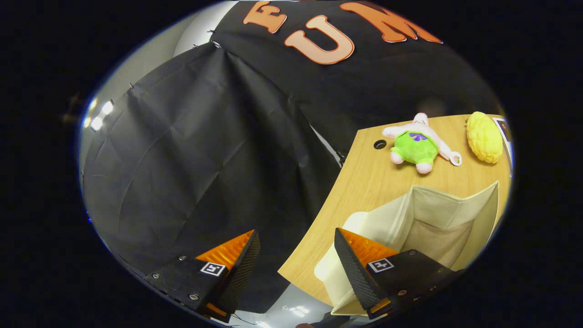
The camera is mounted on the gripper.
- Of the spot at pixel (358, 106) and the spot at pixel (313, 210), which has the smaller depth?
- The spot at pixel (358, 106)
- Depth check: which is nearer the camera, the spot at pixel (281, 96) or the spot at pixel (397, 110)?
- The spot at pixel (397, 110)
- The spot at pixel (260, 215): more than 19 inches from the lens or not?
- Yes
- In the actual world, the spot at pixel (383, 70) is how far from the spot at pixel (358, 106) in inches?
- 10.6 inches
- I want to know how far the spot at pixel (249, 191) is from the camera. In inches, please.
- 27.4 inches
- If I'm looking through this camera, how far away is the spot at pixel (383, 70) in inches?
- 15.6 inches
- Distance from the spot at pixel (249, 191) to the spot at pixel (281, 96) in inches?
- 24.7 inches
